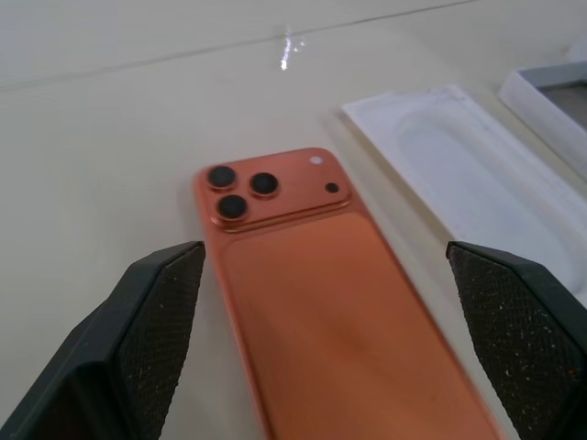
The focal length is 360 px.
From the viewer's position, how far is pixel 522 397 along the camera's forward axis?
6.9 centimetres

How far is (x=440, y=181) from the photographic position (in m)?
0.202

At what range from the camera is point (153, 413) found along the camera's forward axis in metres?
0.067

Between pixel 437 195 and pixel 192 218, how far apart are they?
0.128 meters

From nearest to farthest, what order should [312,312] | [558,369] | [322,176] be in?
[558,369], [312,312], [322,176]

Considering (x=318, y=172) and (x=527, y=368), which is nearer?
(x=527, y=368)

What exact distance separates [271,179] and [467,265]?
0.340 feet

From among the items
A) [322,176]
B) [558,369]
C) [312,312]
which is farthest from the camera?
[322,176]

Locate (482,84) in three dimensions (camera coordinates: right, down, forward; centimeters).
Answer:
(14.3, -10.5, 27.0)

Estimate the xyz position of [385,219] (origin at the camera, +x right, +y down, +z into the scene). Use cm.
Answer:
(4.6, -0.2, 18.2)

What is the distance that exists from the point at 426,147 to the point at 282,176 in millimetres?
98

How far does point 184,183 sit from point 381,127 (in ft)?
0.405

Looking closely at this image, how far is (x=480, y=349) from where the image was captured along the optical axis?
3.35 inches

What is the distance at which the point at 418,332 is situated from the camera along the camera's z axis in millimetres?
136

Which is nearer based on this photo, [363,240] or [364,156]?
[363,240]

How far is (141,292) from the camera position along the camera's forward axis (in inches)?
2.67

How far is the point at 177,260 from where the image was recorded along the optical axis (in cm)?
8.2

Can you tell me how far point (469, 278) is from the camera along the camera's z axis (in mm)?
91

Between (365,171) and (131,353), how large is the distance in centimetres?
16.4

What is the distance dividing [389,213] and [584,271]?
0.098 meters

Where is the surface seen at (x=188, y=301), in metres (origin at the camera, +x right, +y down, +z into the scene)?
(-0.026, 0.019, 0.089)

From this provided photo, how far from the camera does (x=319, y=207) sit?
17.0cm
